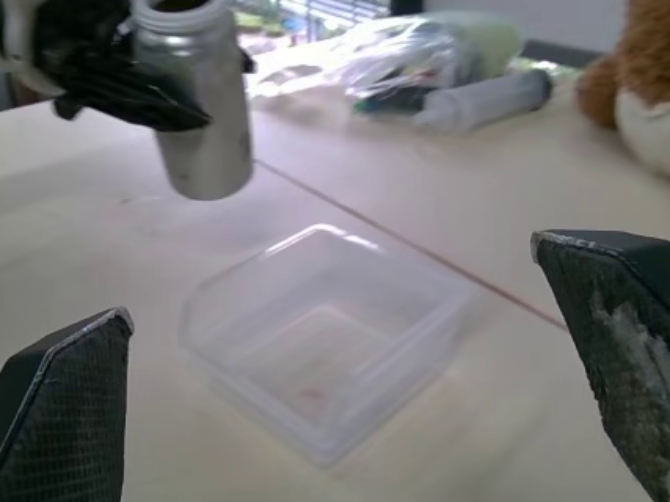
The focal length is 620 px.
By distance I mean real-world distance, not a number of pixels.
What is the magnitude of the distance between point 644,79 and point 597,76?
105 mm

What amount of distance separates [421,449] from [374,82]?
0.426 m

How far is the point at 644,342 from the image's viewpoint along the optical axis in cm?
7.3

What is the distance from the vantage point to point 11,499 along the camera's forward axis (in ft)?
0.190

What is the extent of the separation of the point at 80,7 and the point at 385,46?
374 millimetres

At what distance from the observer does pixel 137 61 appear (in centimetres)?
29.9

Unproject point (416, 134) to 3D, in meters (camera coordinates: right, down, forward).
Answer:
(0.074, -0.107, 0.583)

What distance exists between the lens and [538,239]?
0.106 m

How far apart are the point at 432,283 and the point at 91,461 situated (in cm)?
28.5

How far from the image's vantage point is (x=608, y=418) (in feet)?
0.273

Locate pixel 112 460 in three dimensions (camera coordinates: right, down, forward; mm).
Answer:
(-31, 29, 81)

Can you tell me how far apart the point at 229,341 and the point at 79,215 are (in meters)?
0.201

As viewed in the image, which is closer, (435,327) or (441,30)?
(435,327)

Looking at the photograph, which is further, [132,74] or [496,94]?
[496,94]

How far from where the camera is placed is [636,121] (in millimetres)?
460

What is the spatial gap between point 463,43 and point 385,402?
44.8 cm

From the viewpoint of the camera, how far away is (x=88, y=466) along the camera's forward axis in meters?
0.074

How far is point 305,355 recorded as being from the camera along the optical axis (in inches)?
11.93

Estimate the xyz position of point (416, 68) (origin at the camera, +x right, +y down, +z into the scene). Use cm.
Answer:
(7.5, -17.0, 59.5)

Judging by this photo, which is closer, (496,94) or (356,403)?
(356,403)

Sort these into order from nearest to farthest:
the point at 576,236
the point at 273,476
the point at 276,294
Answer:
the point at 576,236, the point at 273,476, the point at 276,294

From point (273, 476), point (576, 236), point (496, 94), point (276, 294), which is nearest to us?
point (576, 236)

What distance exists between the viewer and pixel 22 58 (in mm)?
298
